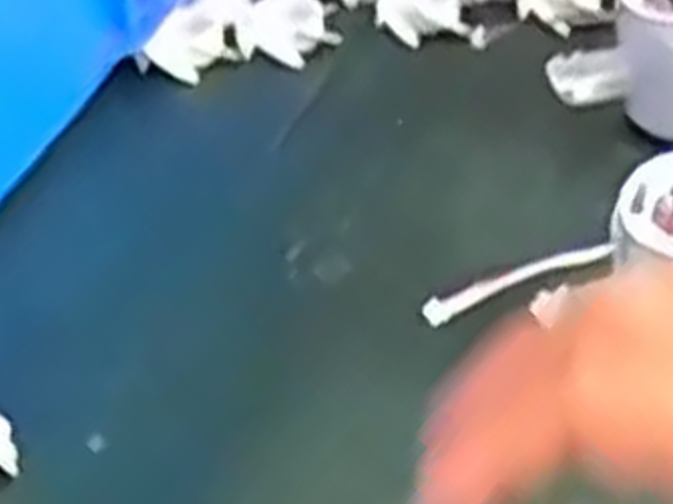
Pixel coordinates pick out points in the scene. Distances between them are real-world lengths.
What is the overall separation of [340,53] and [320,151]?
2.55 inches

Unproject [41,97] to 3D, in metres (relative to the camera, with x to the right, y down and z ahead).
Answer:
(-0.104, -0.055, 0.565)

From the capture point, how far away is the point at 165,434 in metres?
0.44

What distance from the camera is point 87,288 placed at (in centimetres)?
50.5

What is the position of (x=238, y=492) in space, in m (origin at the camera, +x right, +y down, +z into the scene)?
(-0.027, 0.067, 0.410)

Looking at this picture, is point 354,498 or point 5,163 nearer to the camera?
point 354,498

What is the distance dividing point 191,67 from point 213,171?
71 mm

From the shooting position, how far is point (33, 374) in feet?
1.54

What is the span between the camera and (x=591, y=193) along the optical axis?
51.7cm

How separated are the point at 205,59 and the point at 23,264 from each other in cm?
13.0

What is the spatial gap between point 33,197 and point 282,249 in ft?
0.34

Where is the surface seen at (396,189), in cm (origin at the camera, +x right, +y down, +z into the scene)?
(2.2, -2.2, 53.4)

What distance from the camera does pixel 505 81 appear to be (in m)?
0.58

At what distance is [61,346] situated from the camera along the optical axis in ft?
1.58

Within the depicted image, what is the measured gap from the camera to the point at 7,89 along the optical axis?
1.795 feet

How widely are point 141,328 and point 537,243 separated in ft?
0.43

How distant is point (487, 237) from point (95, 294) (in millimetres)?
130

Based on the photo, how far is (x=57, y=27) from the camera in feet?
1.85

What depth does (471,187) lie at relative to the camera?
52.9cm
